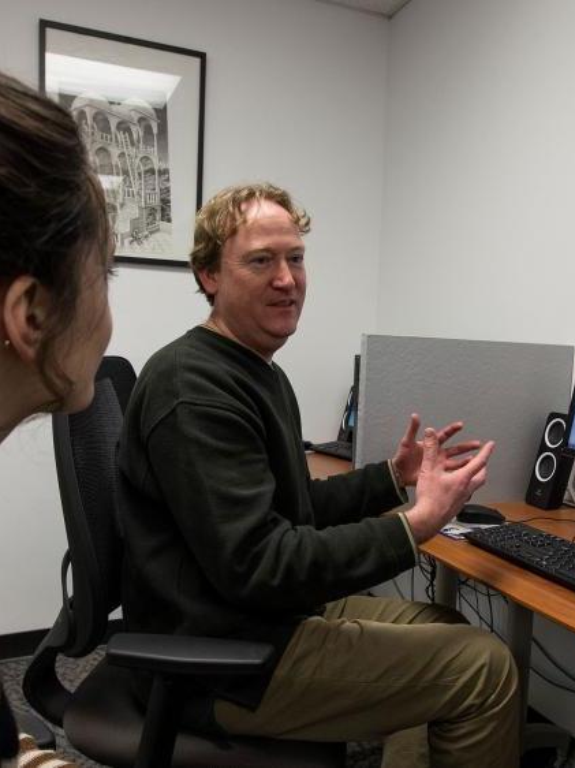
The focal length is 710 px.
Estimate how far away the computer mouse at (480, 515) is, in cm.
164.0
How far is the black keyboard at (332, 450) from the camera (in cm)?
255.3
